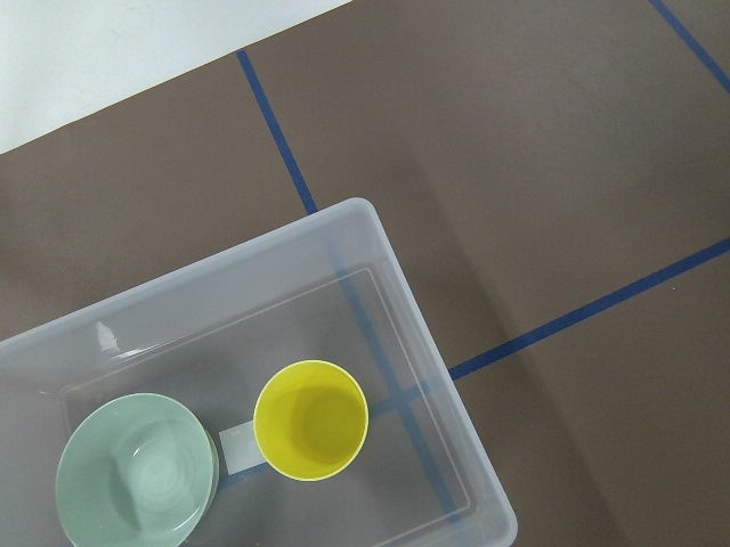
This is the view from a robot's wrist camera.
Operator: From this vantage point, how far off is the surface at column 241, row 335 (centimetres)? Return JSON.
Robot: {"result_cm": 46.4}
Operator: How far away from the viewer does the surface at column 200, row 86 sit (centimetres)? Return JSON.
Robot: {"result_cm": 55.9}
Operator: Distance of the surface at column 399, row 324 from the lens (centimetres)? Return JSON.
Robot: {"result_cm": 45.0}
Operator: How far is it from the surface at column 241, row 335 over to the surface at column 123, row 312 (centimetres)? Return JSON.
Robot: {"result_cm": 10.2}
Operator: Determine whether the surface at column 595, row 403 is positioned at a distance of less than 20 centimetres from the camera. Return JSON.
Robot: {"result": false}
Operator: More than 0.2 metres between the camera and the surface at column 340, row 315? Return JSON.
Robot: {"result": true}
